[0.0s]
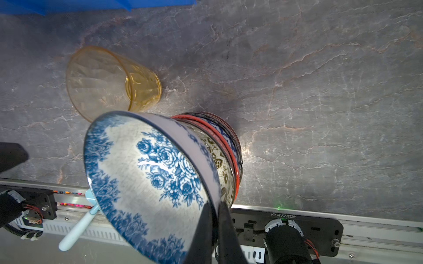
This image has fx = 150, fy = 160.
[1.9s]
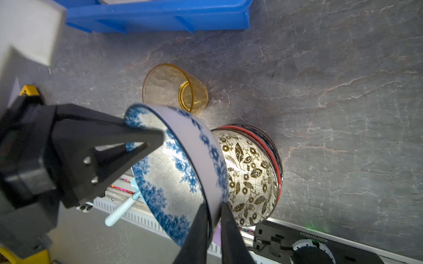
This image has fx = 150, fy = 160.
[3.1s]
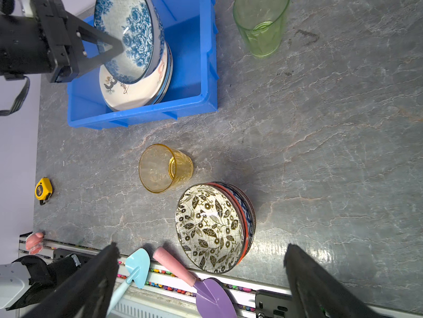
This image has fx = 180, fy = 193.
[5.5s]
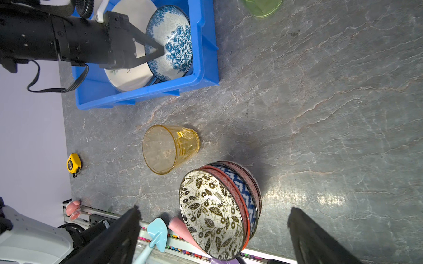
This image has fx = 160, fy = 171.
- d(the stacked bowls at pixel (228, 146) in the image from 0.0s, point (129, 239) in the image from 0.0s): 11.3 centimetres
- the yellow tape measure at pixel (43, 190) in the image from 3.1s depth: 54.9 centimetres
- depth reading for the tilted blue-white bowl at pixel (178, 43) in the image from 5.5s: 30.2 centimetres
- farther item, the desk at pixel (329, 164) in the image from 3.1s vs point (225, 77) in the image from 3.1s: Point (225, 77) in the image from 3.1s
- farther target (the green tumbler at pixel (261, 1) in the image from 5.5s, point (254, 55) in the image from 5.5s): Point (254, 55) in the image from 5.5s
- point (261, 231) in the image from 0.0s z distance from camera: 27.0 centimetres
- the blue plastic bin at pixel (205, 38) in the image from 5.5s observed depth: 25.5 centimetres
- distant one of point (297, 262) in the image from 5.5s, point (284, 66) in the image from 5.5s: Point (284, 66) in the image from 5.5s
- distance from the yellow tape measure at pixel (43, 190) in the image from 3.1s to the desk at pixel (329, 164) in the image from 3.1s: 78.5 centimetres
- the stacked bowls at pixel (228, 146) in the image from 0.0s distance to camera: 14.4 centimetres
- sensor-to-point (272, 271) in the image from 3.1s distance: 32.9 centimetres
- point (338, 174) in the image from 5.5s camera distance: 23.9 centimetres
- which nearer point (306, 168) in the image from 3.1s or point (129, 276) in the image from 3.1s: Point (306, 168) in the image from 3.1s
